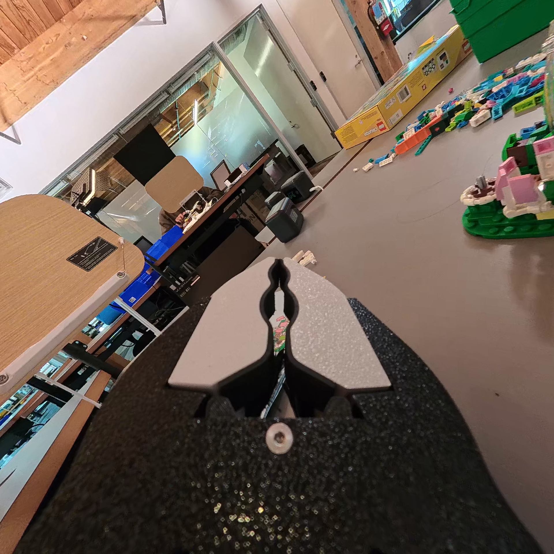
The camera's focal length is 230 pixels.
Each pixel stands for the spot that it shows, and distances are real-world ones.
Compute the norm of the vector from pixel (x=501, y=255) to pixel (x=87, y=16).
~470 centimeters
If you measured from the camera, would pixel (x=50, y=447) or pixel (x=501, y=255) be closer?
pixel (x=501, y=255)
Assess if pixel (x=3, y=192) is at a larger distance from the camera than pixel (x=447, y=331). Answer yes or no.
yes
Range to pixel (x=31, y=90)?
~273 centimeters
What distance separates pixel (x=87, y=16) from the camera?
~276 centimeters
Estimate the distance between the camera and pixel (x=385, y=49).
~281 centimeters
Please compute the straight-line distance between pixel (x=3, y=192) and pixel (x=50, y=447).
~410 centimeters
